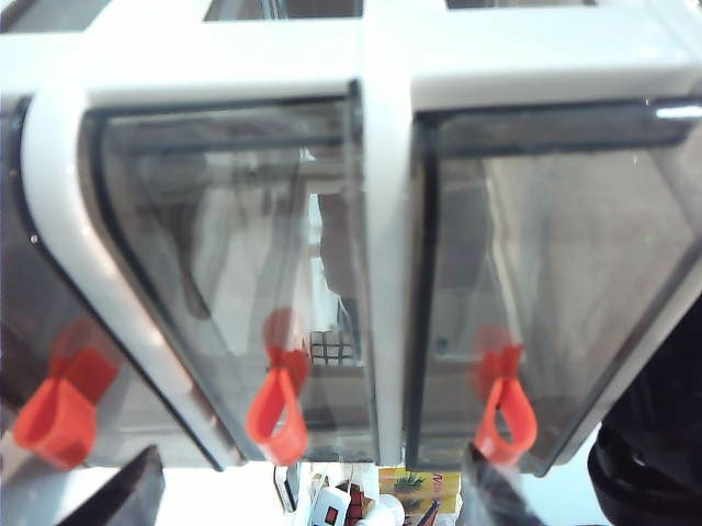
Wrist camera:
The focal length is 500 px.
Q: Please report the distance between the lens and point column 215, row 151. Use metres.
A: approx. 0.071m
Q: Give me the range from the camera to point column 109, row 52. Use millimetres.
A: approx. 75mm
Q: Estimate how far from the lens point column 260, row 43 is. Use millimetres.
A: approx. 75mm
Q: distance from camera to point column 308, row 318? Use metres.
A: approx. 0.098m
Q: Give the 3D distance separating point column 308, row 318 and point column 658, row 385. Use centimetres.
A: approx. 11.5cm
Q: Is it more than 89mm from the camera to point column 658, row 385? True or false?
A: true
